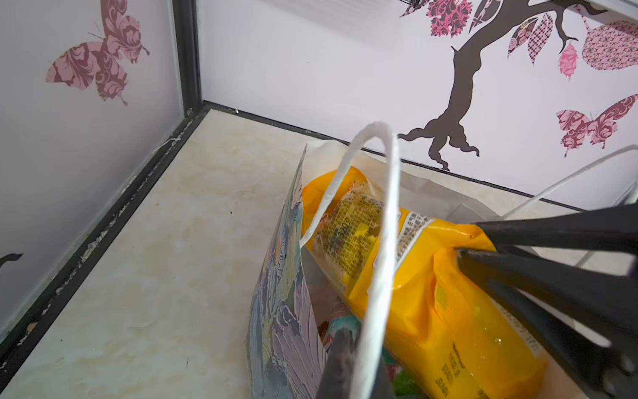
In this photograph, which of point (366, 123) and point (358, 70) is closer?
point (358, 70)

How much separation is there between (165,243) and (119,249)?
0.05 metres

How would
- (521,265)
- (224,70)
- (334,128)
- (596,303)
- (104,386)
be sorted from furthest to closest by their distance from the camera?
(334,128), (224,70), (104,386), (521,265), (596,303)

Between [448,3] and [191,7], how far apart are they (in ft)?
1.57

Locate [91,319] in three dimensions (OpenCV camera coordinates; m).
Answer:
(-0.253, 0.125, 0.361)

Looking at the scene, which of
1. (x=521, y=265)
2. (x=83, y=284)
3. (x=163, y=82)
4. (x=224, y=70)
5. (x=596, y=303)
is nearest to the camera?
(x=596, y=303)

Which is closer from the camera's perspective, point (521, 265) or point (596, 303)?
point (596, 303)

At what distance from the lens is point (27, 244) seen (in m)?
0.39

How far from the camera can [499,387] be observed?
12.2 cm

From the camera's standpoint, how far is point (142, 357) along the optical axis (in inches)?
13.66

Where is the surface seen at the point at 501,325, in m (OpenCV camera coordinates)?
(0.084, 0.054, 0.125)

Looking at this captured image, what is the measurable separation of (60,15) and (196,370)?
15.75 inches

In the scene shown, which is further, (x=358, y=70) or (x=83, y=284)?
(x=358, y=70)

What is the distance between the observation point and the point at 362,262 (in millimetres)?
139

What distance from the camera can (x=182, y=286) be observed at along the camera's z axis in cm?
40.2

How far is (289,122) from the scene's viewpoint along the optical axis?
0.70 metres

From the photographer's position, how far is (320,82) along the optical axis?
0.63 metres

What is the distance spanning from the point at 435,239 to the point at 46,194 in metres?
0.47

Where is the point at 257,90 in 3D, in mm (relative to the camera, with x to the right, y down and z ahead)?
(-135, -233, 654)

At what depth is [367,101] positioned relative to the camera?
64.3 cm

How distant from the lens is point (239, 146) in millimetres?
595

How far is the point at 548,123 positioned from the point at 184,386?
33.28 inches

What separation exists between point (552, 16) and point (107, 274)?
2.736ft
